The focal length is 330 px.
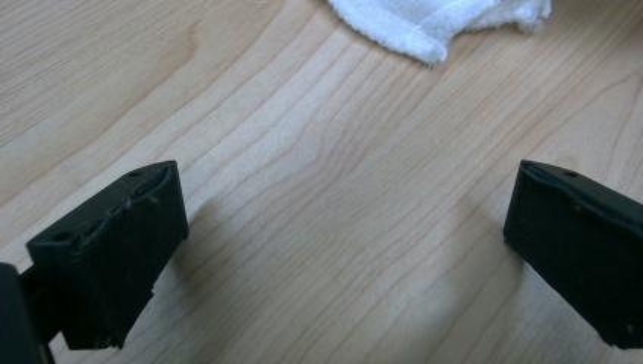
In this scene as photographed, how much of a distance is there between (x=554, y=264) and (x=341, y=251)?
0.050 m

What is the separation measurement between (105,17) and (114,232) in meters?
0.110

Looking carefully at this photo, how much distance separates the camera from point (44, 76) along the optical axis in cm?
11.7

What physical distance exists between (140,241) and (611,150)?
0.139 metres

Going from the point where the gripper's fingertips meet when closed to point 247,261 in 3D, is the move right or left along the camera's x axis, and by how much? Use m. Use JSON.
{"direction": "left", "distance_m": 0.025}

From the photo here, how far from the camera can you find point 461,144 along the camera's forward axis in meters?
0.107

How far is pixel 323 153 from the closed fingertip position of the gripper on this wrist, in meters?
0.006

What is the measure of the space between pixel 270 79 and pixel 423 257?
0.256 feet

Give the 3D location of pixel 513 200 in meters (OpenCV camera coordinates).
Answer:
(0.048, 0.005, 0.081)

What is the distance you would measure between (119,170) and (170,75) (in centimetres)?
3.9

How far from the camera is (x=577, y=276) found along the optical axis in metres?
0.067

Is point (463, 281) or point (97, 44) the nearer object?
point (463, 281)

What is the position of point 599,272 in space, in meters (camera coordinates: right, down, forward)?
(0.053, 0.017, 0.062)

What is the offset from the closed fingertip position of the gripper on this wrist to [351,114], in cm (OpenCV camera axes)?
(0.5, -1.8, 0.3)

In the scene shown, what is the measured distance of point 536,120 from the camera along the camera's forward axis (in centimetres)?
11.0

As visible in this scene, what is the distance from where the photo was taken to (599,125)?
4.32 inches

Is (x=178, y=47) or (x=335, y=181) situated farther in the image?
(x=178, y=47)

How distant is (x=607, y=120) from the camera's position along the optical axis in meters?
0.111

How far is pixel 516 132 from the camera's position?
0.109 metres

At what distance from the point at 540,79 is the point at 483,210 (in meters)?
0.057

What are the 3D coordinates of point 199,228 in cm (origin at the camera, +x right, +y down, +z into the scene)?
(-3.6, 1.3, 9.6)

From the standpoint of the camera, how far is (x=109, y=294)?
5.9 centimetres

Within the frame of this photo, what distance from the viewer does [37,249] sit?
0.169ft

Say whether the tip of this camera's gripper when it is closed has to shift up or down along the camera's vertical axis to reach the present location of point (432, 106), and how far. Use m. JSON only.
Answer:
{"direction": "up", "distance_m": 0.021}

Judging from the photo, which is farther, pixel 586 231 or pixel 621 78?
pixel 621 78

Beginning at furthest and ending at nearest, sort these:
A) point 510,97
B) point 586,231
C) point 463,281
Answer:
point 510,97 → point 463,281 → point 586,231

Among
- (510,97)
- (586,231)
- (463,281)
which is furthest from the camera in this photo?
(510,97)
